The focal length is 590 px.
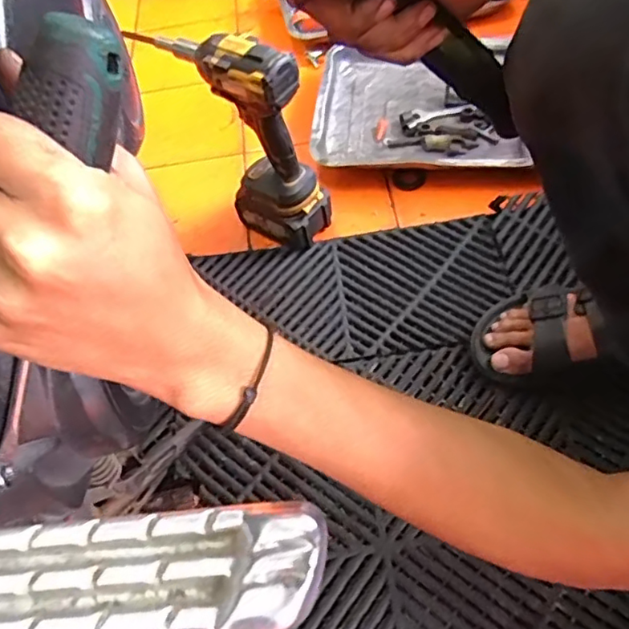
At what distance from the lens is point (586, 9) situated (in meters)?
0.257

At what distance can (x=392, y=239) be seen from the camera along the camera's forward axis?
2.486 ft

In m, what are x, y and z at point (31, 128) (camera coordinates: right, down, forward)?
(-0.095, -0.062, 0.196)

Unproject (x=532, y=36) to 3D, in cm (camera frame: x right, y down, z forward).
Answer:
(10.6, -13.5, 28.4)

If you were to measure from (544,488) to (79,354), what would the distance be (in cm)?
23.2

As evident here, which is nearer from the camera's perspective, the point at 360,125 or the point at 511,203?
the point at 511,203

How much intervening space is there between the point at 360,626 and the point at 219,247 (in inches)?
18.82

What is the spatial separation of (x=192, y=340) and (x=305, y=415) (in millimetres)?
62

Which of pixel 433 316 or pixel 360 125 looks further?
pixel 360 125

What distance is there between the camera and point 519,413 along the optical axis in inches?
24.29

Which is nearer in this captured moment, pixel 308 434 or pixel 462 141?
pixel 308 434

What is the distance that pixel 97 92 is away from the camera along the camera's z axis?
0.202 m

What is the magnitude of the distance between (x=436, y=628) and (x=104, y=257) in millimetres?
465

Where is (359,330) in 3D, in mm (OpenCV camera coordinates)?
(53, 18, 687)

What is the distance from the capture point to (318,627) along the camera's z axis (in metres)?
0.522

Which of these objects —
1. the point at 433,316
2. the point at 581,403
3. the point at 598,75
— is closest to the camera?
the point at 598,75

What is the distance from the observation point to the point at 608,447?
0.586m

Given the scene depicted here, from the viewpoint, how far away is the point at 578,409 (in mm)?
613

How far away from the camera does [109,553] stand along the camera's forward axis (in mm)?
89

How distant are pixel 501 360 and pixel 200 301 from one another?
17.77 inches

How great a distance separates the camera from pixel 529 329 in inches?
24.69

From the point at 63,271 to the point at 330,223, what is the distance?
1.947ft

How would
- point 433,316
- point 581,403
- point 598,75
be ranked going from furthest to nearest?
1. point 433,316
2. point 581,403
3. point 598,75
